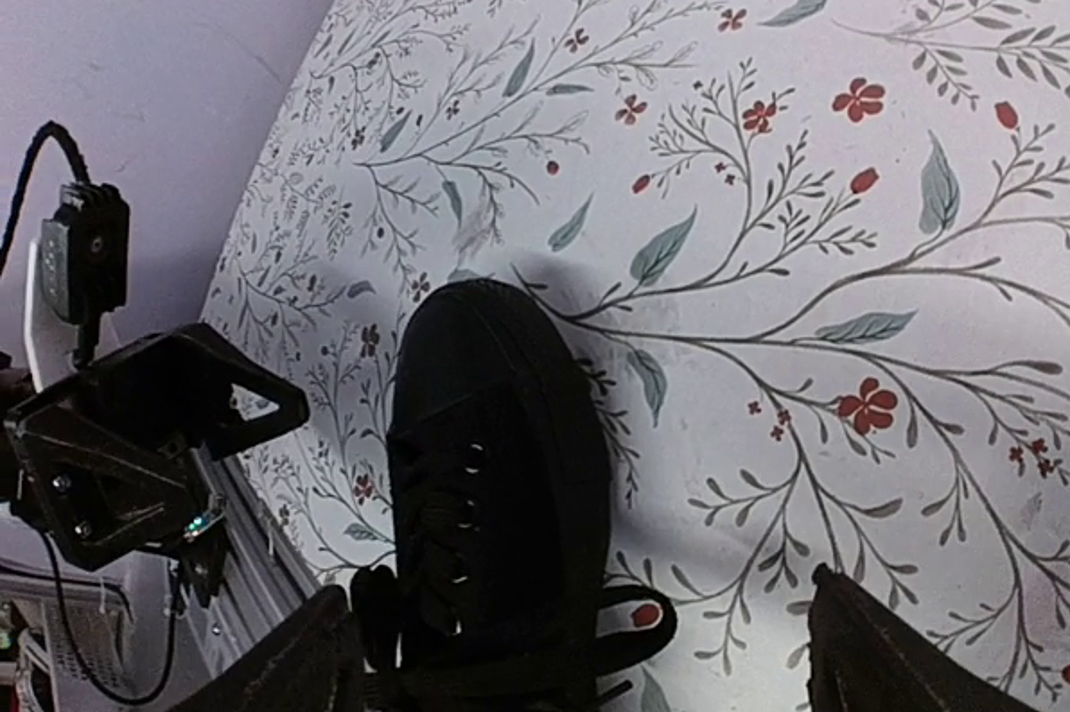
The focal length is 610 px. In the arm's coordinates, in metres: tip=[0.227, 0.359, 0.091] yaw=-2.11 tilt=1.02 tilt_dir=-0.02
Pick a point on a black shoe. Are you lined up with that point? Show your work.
Black shoe: at (496, 447)
Spot straight below the gripper: (769, 579)
Gap right in the picture ≈ -0.059 m
Gap up in the picture ≈ 0.040 m
Picture right, in the arm's axes = (cos(yaw), sin(yaw)) = (cos(-2.11), sin(-2.11)) = (-0.513, -0.858)
Picture up, in the arm's axes = (-sin(yaw), cos(yaw)) = (0.858, -0.513)
Move = gap right · picture right + gap up · picture up = -0.059 · (-0.513, -0.858) + 0.040 · (0.858, -0.513) = (0.065, 0.030) m
Target = tip + move = (0.227, 0.359) + (0.065, 0.030) = (0.292, 0.389) m
Distance to move = √(0.065² + 0.030²) = 0.072 m
Lined up (within 0.02 m)? 0.072 ≥ 0.02, so no
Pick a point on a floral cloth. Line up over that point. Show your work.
Floral cloth: at (796, 138)
Spot straight below the gripper: (769, 579)
Gap right in the picture ≈ 0.027 m
Gap up in the picture ≈ 0.132 m
Picture right, in the arm's axes = (cos(yaw), sin(yaw)) = (cos(-2.11), sin(-2.11)) = (-0.513, -0.858)
Picture up, in the arm's axes = (-sin(yaw), cos(yaw)) = (0.858, -0.513)
Move = gap right · picture right + gap up · picture up = 0.027 · (-0.513, -0.858) + 0.132 · (0.858, -0.513) = (0.099, -0.091) m
Target = tip + move = (0.227, 0.359) + (0.099, -0.091) = (0.326, 0.268) m
Distance to move = √(0.099² + (-0.091)²) = 0.134 m
Lined up already (within 0.02 m)? 0.134 ≥ 0.02, so no
